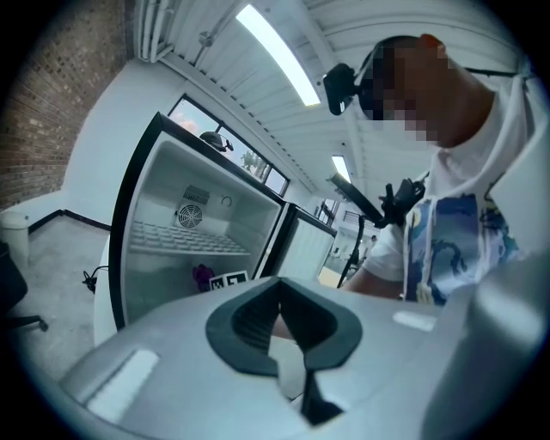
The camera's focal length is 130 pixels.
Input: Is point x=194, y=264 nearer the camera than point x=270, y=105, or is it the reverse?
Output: Point x=194, y=264 is nearer.
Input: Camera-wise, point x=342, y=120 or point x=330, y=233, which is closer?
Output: Looks like point x=330, y=233.
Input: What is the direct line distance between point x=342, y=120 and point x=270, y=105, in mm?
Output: 1157 mm
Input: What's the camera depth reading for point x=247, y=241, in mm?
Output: 437 mm.
